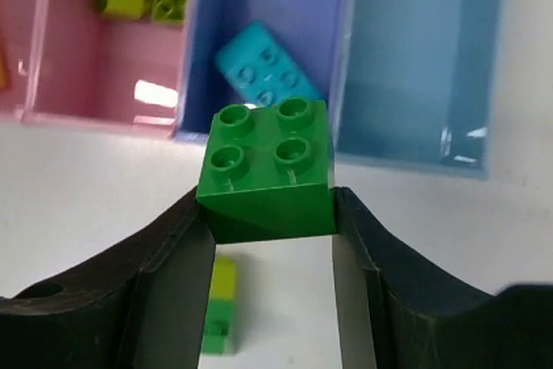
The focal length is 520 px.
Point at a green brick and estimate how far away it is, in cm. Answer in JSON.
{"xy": [265, 178], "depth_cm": 12.8}
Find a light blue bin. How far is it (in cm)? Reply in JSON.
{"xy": [411, 92], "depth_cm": 31.4}
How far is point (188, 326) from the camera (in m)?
0.108
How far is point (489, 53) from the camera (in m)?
0.257
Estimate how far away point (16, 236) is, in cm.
32.3
